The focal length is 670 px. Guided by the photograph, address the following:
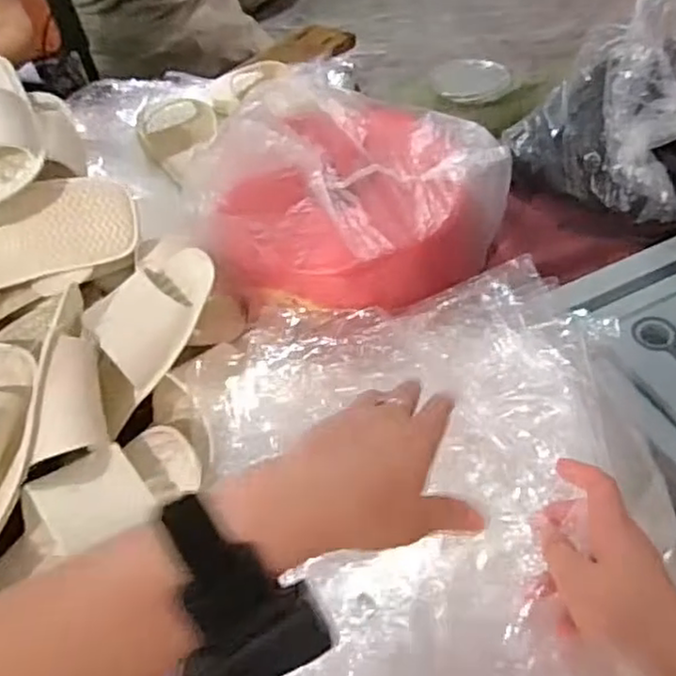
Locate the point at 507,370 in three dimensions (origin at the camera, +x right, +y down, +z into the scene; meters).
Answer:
(0.138, 0.026, 0.535)

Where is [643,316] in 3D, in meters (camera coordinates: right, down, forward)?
(0.273, -0.020, 0.575)

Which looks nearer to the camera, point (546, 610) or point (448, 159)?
point (546, 610)

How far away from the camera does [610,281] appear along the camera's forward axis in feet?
1.988

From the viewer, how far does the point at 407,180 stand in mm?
683

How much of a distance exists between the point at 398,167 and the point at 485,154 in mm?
95

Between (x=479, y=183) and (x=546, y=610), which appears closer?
(x=546, y=610)

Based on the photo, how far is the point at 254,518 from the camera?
0.295 m

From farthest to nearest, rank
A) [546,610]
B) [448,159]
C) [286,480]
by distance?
[448,159] > [546,610] > [286,480]

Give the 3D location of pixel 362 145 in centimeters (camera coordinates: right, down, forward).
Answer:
(2.9, -21.1, 72.4)

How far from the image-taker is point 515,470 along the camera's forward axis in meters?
0.512

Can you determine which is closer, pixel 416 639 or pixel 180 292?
pixel 416 639

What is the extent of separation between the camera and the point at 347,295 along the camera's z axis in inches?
25.22

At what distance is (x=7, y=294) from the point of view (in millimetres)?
695

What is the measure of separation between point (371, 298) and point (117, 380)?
0.245 meters

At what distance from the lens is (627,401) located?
0.513m

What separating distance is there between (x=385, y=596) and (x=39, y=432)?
306 mm

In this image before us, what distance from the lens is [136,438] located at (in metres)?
0.628

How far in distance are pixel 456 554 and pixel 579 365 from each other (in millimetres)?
177

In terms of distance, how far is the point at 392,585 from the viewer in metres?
0.476

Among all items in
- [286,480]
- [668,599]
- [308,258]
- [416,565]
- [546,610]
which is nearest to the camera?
[286,480]

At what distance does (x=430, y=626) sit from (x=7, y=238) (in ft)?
1.733
